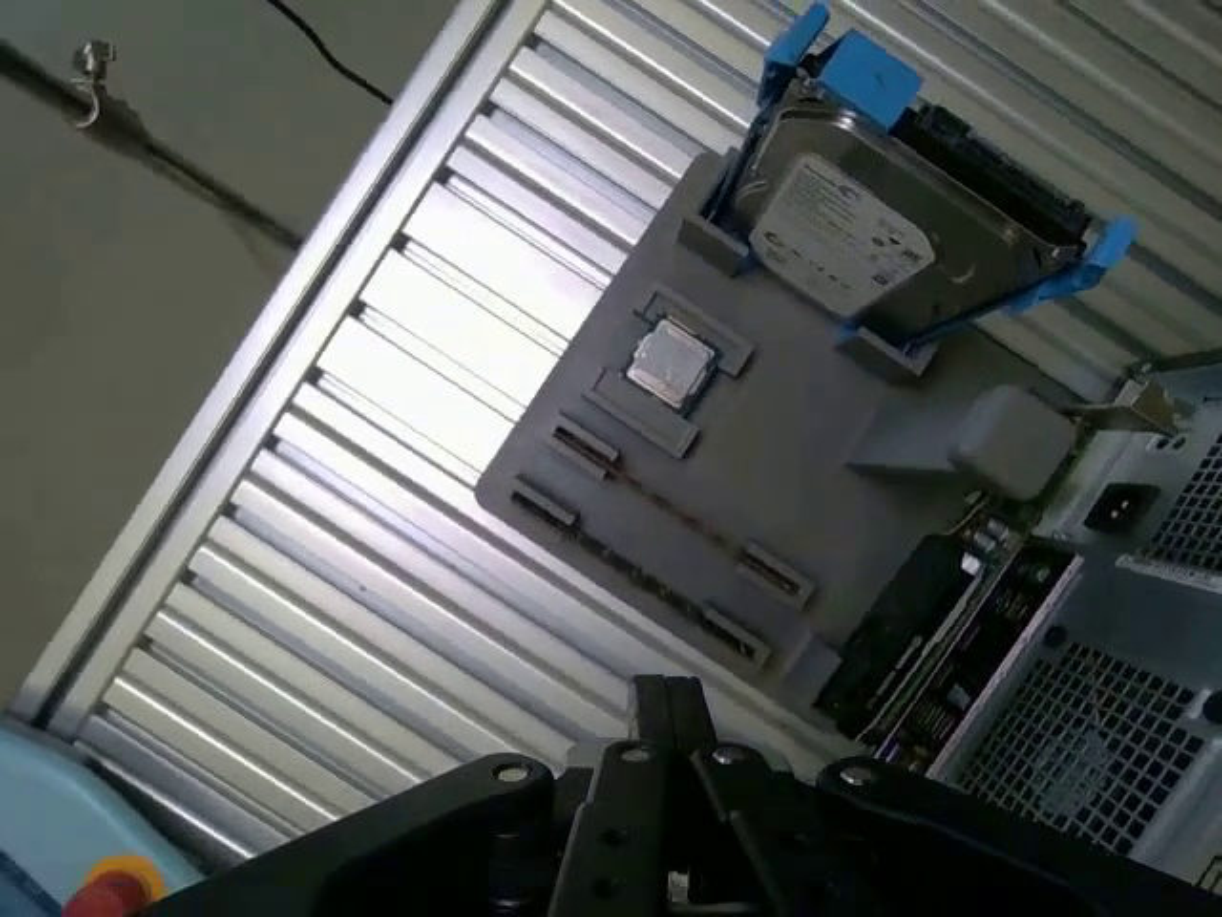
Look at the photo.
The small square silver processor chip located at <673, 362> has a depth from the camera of 13.9in.
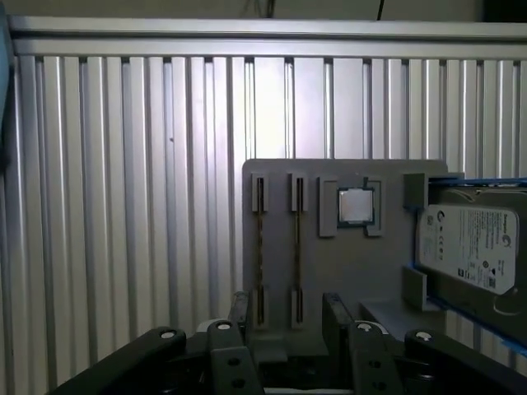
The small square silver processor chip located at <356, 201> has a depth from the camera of 12.1in.
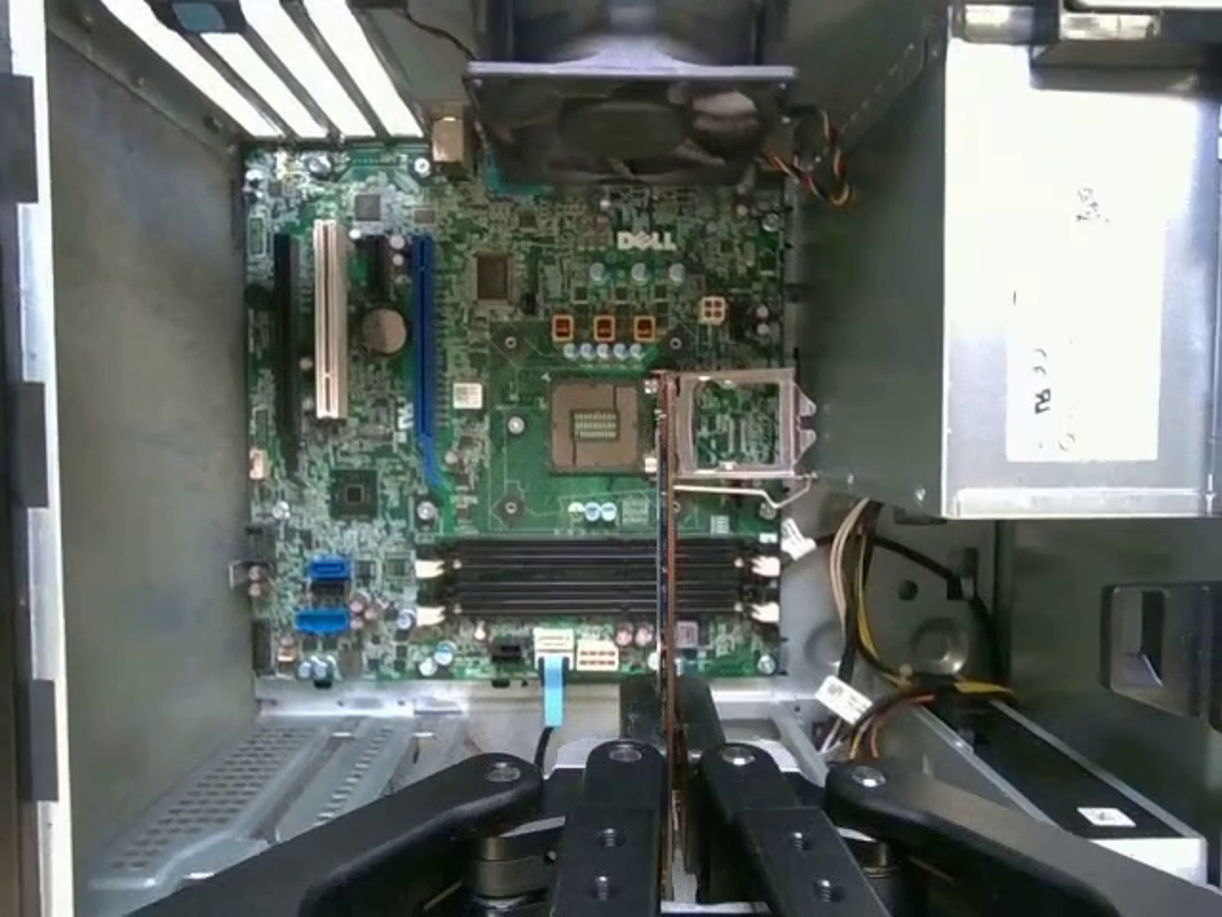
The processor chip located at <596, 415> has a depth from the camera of 13.6in.
